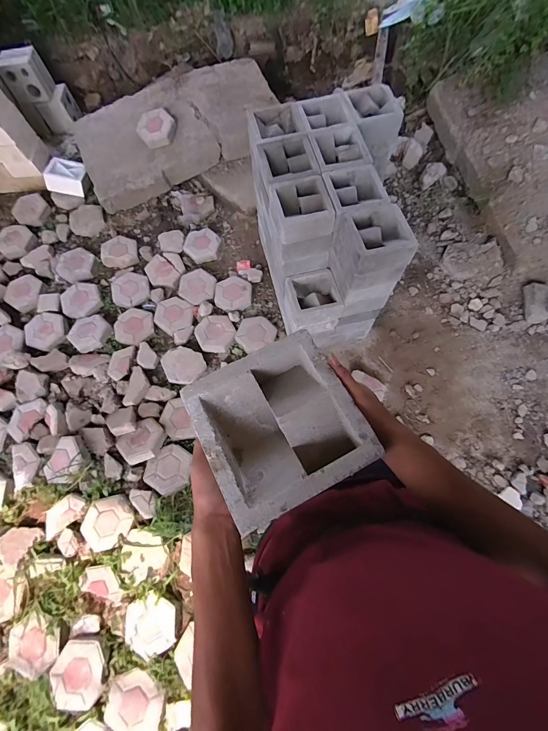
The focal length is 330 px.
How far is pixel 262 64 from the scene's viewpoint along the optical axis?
86.45 inches

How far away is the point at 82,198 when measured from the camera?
2021 millimetres

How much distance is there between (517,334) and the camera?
67.45 inches

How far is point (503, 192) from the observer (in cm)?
163.3

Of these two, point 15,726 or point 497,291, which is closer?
point 15,726

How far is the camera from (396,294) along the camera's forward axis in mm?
1830

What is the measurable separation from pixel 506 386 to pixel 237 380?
5.547ft

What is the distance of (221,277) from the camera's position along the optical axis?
6.130 feet

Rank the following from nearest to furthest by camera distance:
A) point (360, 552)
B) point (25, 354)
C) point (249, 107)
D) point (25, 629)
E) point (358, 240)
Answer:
point (360, 552), point (358, 240), point (25, 629), point (25, 354), point (249, 107)

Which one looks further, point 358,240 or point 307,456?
point 358,240

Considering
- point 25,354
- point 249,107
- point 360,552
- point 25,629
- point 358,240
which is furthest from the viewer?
point 249,107

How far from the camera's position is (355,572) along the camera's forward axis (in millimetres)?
318

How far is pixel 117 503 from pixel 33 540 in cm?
34.7

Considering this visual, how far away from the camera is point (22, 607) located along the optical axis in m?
1.25

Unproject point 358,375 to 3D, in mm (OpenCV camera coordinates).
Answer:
(412, 48, 1594)

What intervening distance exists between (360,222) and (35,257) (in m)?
1.84

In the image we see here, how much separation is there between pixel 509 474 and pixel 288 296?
126.8 centimetres

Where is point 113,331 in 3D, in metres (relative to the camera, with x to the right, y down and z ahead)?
(-0.838, -0.179, 1.716)

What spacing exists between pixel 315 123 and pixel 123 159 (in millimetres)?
1217

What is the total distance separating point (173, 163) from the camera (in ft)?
6.15

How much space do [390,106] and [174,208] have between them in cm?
130.2

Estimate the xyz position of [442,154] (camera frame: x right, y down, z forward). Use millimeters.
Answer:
(998, -1248, 1948)

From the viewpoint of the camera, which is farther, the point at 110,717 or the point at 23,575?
the point at 23,575
